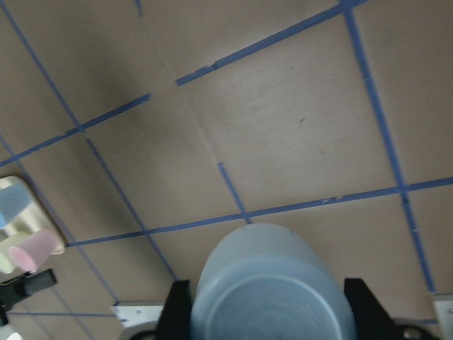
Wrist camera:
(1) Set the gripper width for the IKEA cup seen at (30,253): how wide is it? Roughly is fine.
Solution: ~7 cm.
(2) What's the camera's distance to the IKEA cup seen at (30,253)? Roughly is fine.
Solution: ~80 cm.
